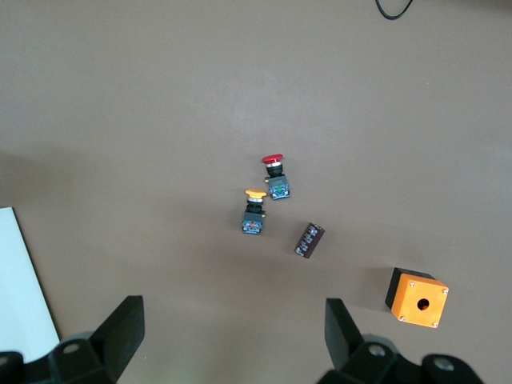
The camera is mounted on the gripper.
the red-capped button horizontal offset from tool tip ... right: 0.04 meters
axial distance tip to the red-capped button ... 0.40 meters
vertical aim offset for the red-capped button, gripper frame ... up: 0.07 meters
